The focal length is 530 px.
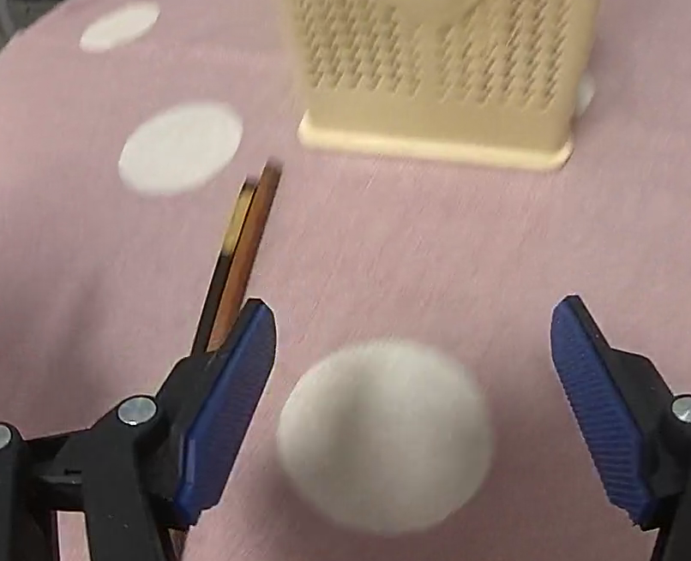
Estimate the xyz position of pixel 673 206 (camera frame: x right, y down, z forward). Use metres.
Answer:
(0.151, -0.029, 0.209)

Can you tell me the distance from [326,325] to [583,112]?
17.7 centimetres

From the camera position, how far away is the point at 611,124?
0.243 m

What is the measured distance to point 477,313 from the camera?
0.642ft

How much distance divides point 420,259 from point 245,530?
12.6 cm

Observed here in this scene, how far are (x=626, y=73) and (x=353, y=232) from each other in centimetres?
19.8

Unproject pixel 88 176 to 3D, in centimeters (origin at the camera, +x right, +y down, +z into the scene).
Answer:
(-14.5, -5.1, 26.6)

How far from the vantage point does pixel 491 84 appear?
0.202 m

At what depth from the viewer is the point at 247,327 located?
10.8cm

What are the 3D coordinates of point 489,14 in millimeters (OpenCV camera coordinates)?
(53, -99, 174)

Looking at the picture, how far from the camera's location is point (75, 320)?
0.214 metres

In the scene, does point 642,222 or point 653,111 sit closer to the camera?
point 642,222

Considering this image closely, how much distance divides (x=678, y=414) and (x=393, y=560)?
0.110 metres

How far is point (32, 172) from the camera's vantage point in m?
0.275

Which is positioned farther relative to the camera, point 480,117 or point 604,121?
point 604,121

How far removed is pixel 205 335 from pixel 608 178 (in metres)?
0.192

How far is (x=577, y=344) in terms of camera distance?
100 mm

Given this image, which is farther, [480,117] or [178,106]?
[178,106]

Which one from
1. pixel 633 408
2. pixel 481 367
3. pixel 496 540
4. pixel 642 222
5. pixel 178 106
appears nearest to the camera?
pixel 633 408

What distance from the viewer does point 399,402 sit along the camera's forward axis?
7.13 inches

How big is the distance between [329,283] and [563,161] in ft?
0.403

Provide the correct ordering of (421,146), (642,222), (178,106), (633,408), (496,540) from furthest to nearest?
(178,106), (421,146), (642,222), (496,540), (633,408)

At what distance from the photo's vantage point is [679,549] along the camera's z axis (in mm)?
49
